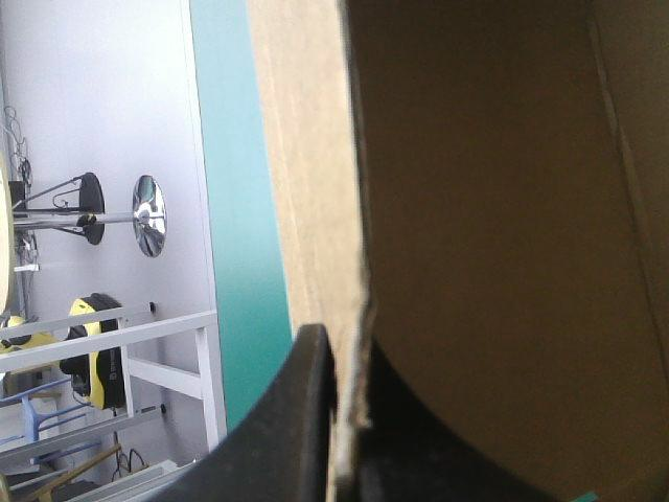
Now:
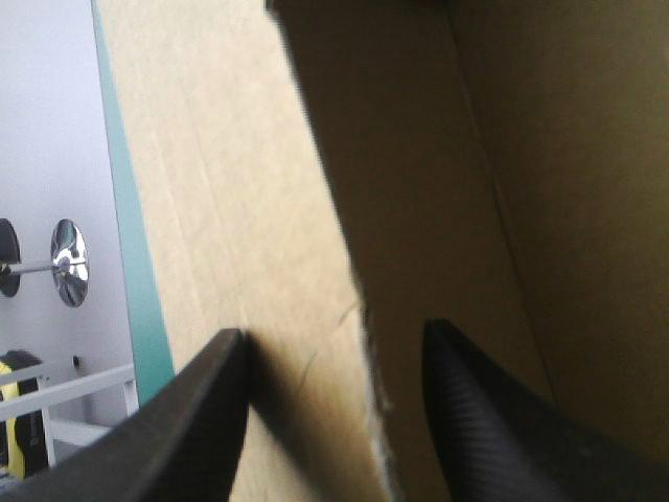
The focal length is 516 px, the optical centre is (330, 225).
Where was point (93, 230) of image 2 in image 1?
[172, 187]
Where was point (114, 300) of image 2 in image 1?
[188, 252]
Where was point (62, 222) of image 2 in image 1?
[143, 177]
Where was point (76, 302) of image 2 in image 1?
[154, 253]
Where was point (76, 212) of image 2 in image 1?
[156, 170]
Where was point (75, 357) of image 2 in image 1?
[152, 302]
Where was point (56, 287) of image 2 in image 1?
[137, 237]
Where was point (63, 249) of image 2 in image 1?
[143, 203]
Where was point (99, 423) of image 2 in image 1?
[171, 364]
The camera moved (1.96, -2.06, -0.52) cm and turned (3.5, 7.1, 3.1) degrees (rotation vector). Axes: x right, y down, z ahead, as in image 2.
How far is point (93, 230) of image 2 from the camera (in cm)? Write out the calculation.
Same point in image 1: (172, 187)
Lens distortion: small
With the camera's turn undone = (172, 187) rotated by (-3.5, -7.1, -3.1) degrees = (98, 228)
Parallax in x = 98 - 93 = 5 px, too small to triangulate
Estimated depth ~ 263.1 cm
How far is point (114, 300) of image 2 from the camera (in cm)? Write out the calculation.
Same point in image 1: (188, 252)
Lens distortion: small
With the camera's turn undone = (188, 252) rotated by (-3.5, -7.1, -3.1) degrees = (118, 295)
Parallax in y = 295 - 300 = -5 px, too small to triangulate
Estimated depth ~ 252.6 cm
